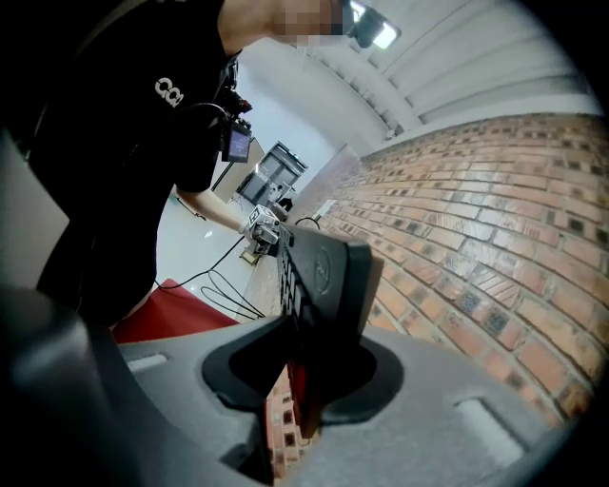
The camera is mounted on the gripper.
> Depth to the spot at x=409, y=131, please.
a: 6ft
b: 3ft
b
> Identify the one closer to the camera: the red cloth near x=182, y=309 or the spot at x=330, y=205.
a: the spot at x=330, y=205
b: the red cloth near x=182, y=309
b
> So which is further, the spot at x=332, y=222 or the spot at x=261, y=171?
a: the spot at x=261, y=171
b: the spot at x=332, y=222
a
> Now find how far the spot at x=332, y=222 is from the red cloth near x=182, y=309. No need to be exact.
4ft
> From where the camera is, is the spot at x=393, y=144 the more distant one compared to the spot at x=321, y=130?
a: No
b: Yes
a
